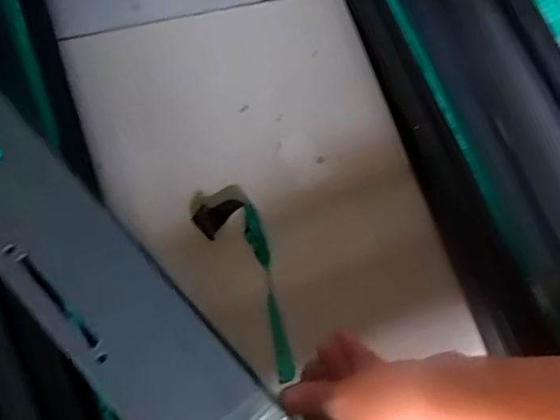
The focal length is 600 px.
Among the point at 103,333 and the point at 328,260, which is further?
the point at 328,260

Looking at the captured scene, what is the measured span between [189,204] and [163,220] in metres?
0.043

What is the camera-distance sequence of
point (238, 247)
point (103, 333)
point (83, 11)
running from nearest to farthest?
point (103, 333) < point (238, 247) < point (83, 11)

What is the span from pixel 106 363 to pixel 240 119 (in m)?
0.625

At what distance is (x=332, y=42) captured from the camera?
37.27 inches

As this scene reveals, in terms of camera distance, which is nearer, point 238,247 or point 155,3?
point 238,247

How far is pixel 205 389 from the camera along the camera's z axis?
1.105 feet

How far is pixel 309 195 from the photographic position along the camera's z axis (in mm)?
905

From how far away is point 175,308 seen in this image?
0.351 metres

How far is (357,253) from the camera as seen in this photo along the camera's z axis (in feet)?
2.879

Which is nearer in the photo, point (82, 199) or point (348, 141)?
point (82, 199)

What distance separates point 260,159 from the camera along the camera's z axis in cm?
90.4

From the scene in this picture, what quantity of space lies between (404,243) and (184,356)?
58.4cm

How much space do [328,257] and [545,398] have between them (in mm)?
622

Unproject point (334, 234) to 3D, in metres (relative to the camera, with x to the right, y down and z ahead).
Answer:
(0.081, 0.037, 0.893)

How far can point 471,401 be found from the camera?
0.276 meters

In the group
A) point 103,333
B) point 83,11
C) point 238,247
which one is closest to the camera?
point 103,333

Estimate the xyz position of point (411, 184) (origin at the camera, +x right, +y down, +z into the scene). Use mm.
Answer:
(199, -38, 907)

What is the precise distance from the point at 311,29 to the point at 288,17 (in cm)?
4.3

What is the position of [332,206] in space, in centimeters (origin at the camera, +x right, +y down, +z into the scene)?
(7.9, -0.5, 90.7)

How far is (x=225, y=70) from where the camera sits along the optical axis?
36.97 inches

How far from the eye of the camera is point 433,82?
708mm
